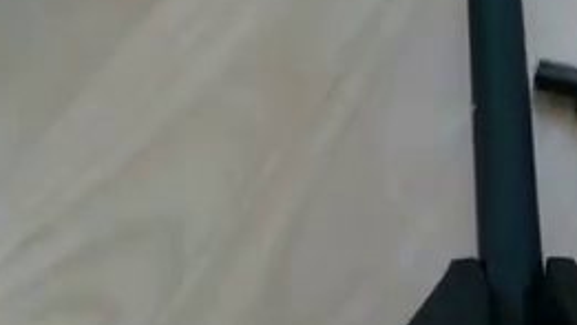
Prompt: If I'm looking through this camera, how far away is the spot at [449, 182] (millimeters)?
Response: I'd say 136mm.

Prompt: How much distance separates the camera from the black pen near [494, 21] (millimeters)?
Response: I'd say 115mm.

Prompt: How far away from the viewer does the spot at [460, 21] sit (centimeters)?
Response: Estimated at 15.1cm.

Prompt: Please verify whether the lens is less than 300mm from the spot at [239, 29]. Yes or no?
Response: yes

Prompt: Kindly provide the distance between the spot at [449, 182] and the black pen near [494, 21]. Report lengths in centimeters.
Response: It's about 3.4cm.

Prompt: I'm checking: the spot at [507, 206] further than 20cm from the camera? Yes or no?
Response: no

